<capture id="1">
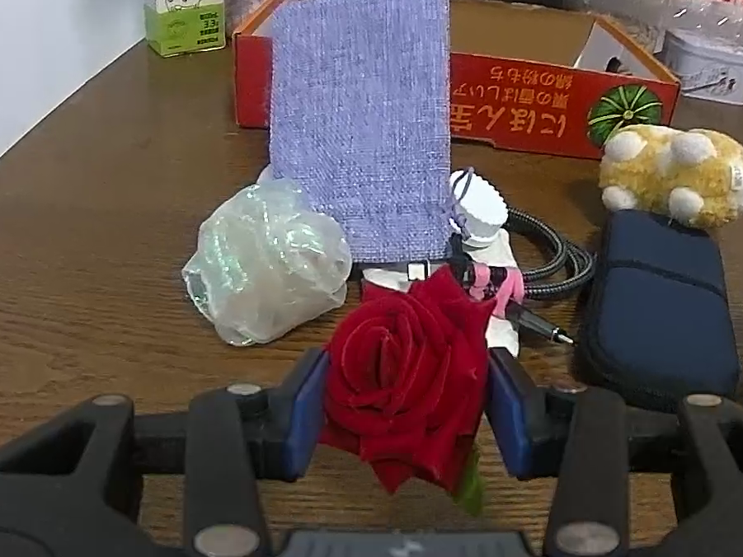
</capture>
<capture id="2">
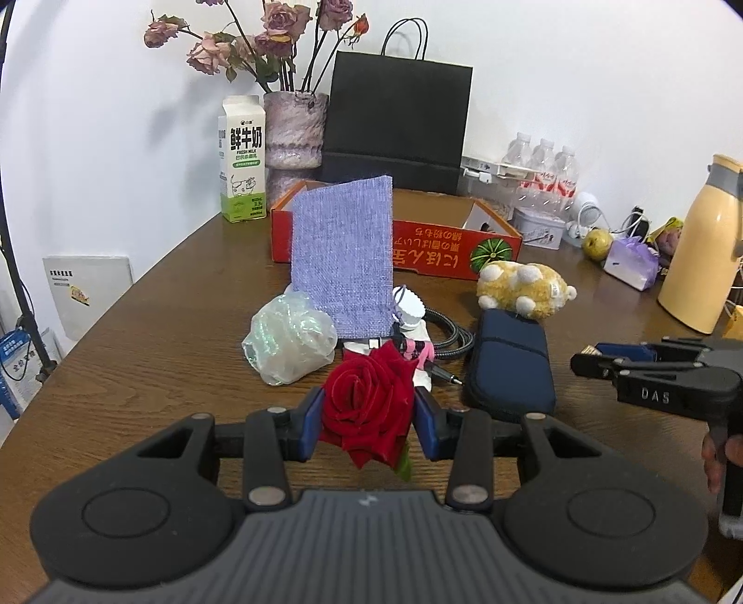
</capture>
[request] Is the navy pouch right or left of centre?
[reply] Right.
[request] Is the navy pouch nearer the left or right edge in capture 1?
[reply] Right.
